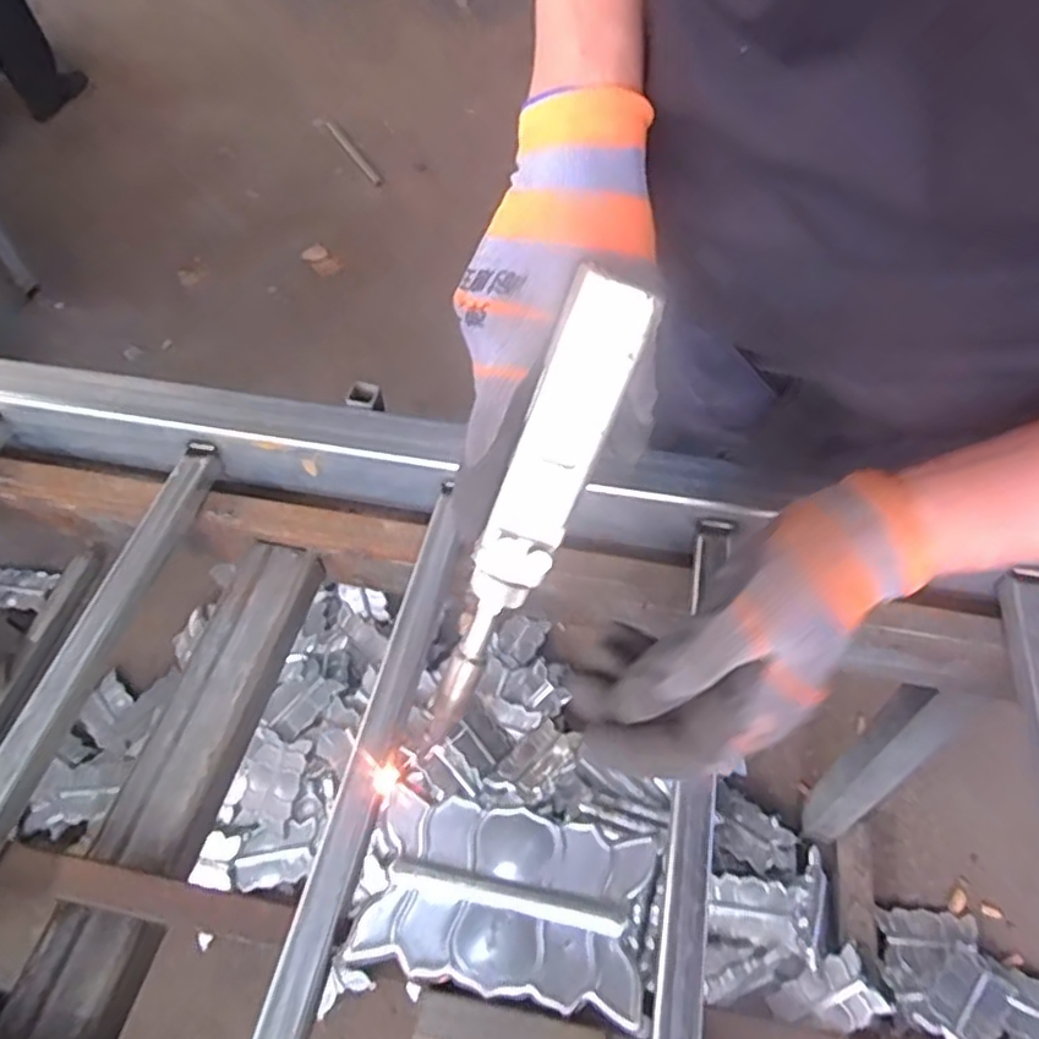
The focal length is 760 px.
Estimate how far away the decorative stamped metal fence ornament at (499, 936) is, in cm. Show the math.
Endpoints: (344, 942), (644, 1012)
True span ~ 14.2 cm
Apparent span = sqrt((644 - 344)**2 + (1012 - 942)**2) = 308 px
Distance from the camera = focal length * true span / apparent span = 760 * 14.2 / 308 = 35.0 cm
